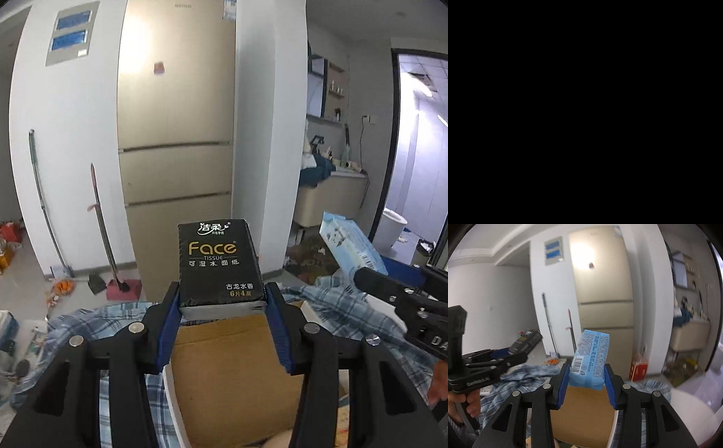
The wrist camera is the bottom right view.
**Tell me the distance between the point at (511, 342) and the blue tissue pack at (591, 357). I need it in centimeters. Answer in a sentence.**
Going straight from the point at (511, 342) to the blue tissue pack at (591, 357) covers 308.2 centimeters.

**The point at (511, 342) is how far from the camera, in centimeters? Tell me briefly.**
The point at (511, 342) sits 243.1 centimeters from the camera.

**What's the depth of the point at (605, 350) in this frame, in centimeters? Answer in a sentence.**
From where the picture was taken, the point at (605, 350) is about 13.5 centimeters away.

**Any idea how far the point at (567, 283) is from the point at (605, 350), in centimeters? Answer in a sentence.**
The point at (567, 283) and the point at (605, 350) sit about 154.5 centimeters from each other.

**Of the blue tissue pack at (591, 357) and the point at (551, 403), which sits deeper in the scene? Answer in a sentence.**
Of the blue tissue pack at (591, 357) and the point at (551, 403), the one farther from the camera is the blue tissue pack at (591, 357).

**Determine whether the point at (596, 311) is located at a distance greater than 50 centimeters from the camera.**
Yes

**depth check: the point at (639, 265) vs the point at (542, 394), which is farther
Answer in a sentence.**
Comparing the point at (639, 265) with the point at (542, 394), the object at greater depth is the point at (639, 265).

**Tell me how far into the scene the point at (567, 283) sits, measured from the camera. I need it in centimeters. Answer in a sentence.**
The z-distance from the camera to the point at (567, 283) is 139.5 centimeters.

